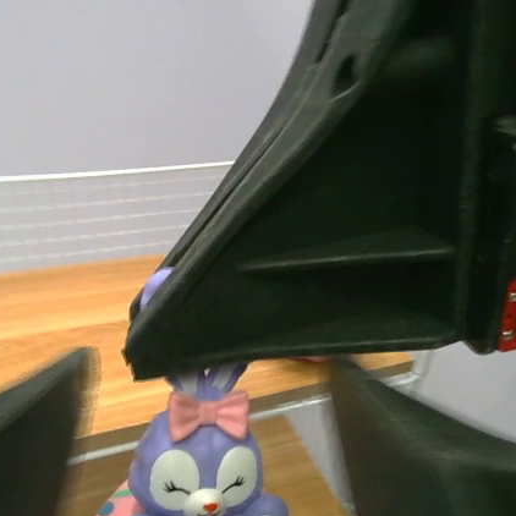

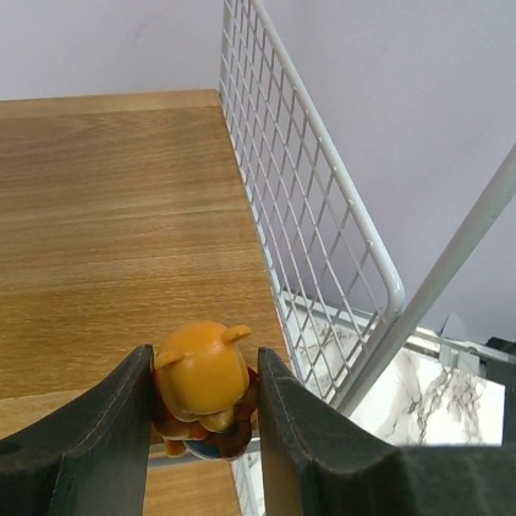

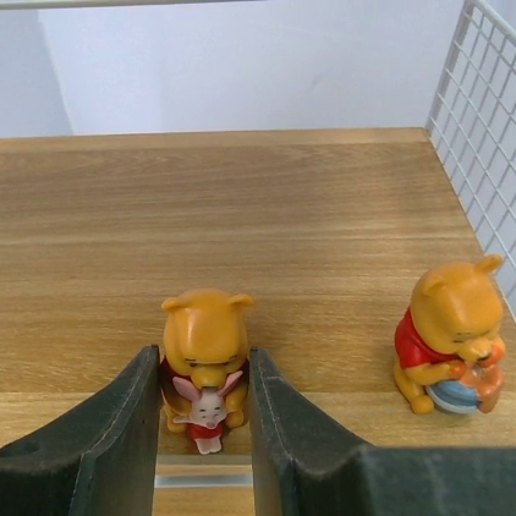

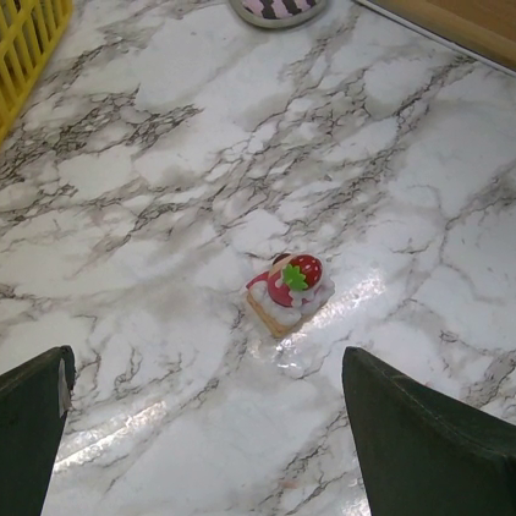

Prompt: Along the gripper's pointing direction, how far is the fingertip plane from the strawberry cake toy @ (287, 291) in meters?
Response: about 0.112 meters

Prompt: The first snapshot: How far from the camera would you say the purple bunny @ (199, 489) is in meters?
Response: about 0.121 meters

